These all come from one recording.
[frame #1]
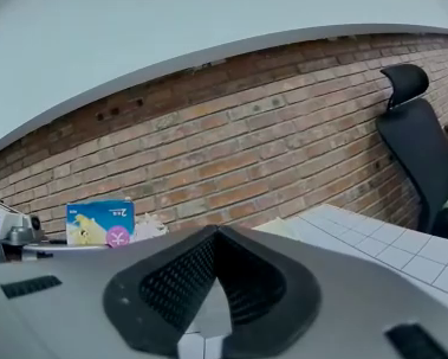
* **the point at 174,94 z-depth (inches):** 25.6
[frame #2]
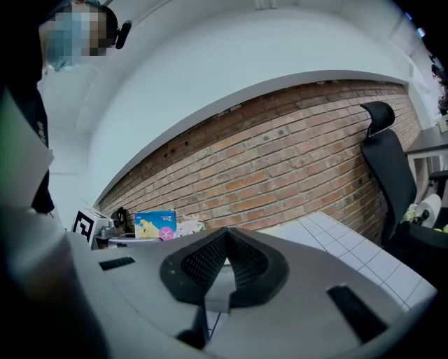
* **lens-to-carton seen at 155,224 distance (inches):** 7.1
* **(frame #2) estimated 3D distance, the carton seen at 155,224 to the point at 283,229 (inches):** 20.5
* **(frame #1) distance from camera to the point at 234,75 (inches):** 25.7
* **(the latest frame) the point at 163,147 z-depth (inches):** 28.1
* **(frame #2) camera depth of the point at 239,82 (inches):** 16.2
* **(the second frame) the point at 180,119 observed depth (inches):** 19.6
